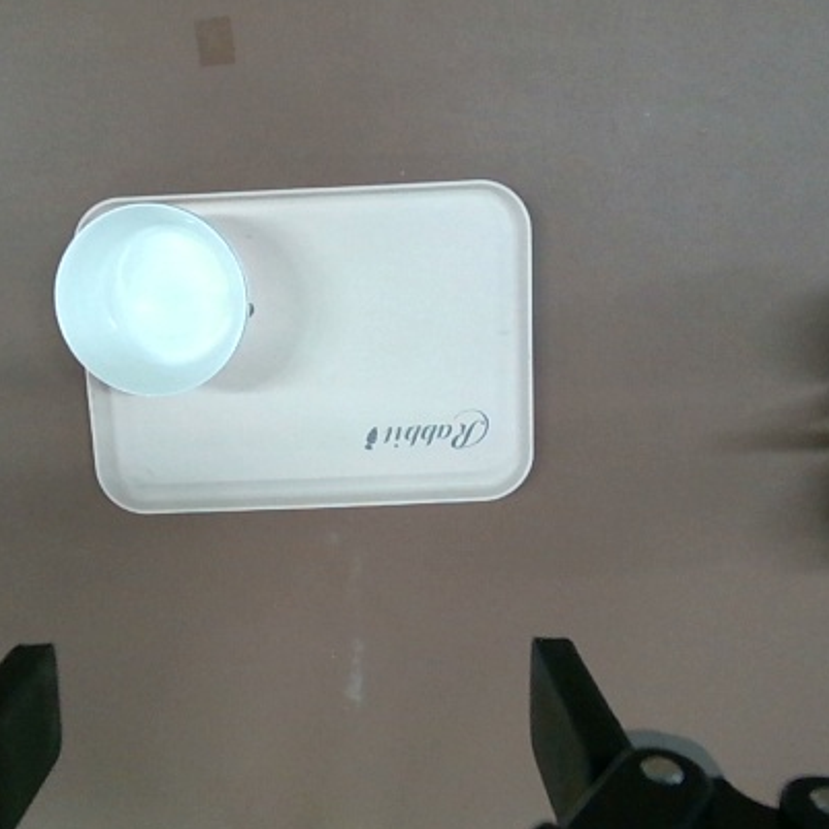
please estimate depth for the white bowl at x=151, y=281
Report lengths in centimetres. 53.1 cm.
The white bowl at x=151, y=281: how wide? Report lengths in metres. 0.115 m.
